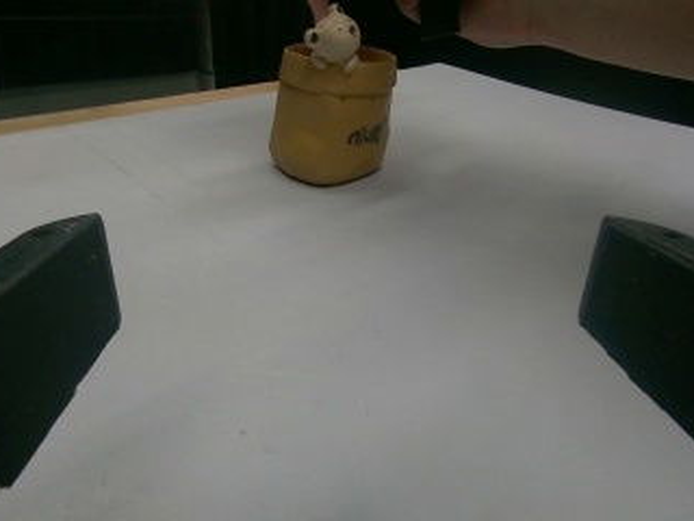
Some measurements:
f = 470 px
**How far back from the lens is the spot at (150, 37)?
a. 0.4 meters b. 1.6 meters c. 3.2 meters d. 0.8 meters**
b

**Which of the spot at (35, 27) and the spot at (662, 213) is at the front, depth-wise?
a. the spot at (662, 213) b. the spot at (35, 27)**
a

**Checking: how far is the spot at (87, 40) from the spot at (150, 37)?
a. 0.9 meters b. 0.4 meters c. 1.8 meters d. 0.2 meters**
d

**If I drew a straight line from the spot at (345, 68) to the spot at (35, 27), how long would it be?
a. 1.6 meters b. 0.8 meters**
a

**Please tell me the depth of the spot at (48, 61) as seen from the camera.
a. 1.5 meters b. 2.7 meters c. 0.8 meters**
a

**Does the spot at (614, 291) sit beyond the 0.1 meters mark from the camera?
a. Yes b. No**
b

